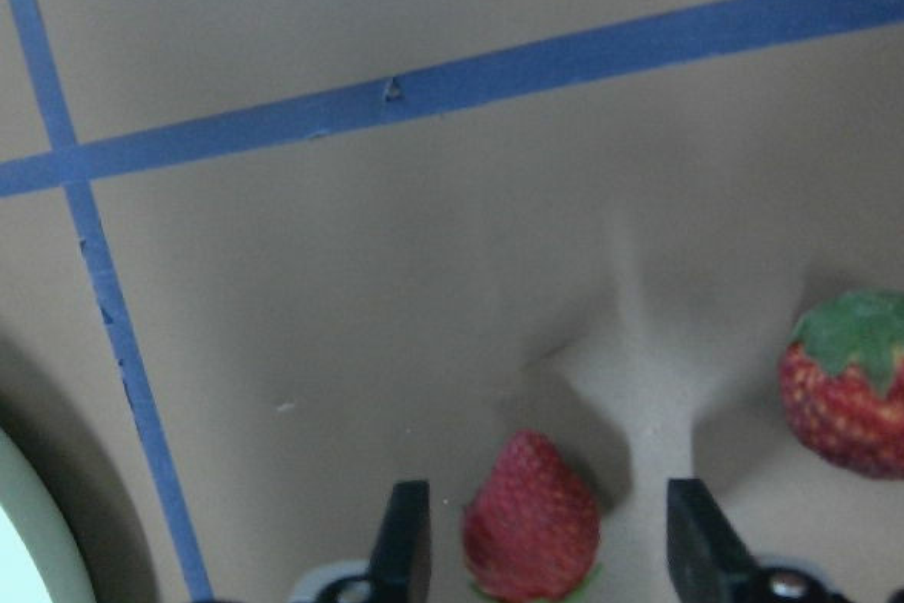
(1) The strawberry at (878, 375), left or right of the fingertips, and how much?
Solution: Right by 5.0 centimetres
